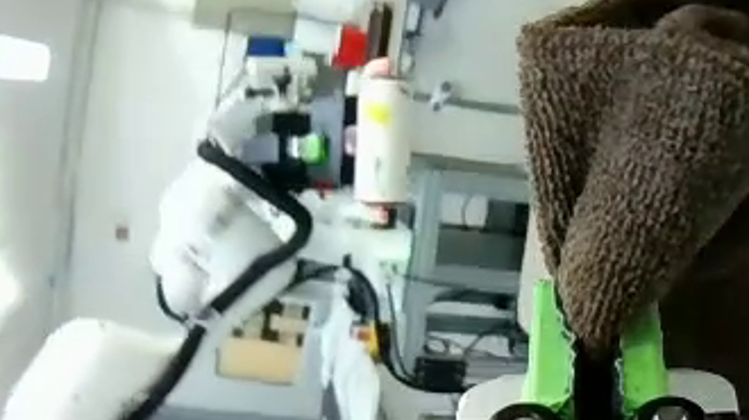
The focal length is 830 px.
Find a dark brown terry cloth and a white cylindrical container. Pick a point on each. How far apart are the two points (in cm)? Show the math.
Dark brown terry cloth: pixel (727, 110), depth ≈ 11.3 cm
White cylindrical container: pixel (384, 101), depth ≈ 67.0 cm
Difference in the image plane ≈ 8.0 cm
Depth difference = 67.0 - 11.3 = 55.7 cm
Straight-line distance = √(difference in the image plane² + depth difference²) = √(8.0² + 55.7²) = 56.3 cm
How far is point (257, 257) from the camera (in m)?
0.824
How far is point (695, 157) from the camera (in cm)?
11.5
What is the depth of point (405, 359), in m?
2.214
